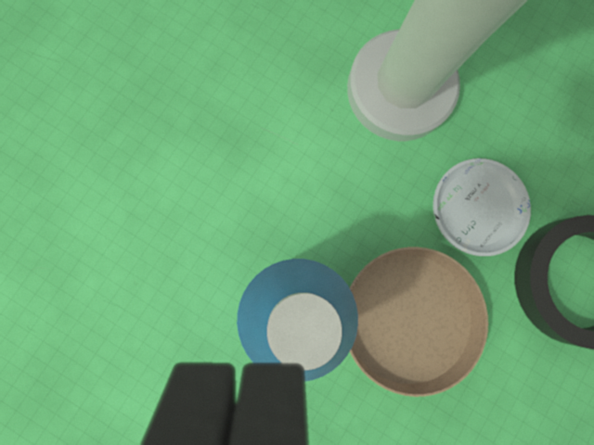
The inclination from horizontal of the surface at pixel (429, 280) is 0°.
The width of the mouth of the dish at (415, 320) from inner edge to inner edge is 107 millimeters.
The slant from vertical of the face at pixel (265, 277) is 27°.
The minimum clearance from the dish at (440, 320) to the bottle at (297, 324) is 7 millimeters.
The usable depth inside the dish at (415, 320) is 19 millimeters.
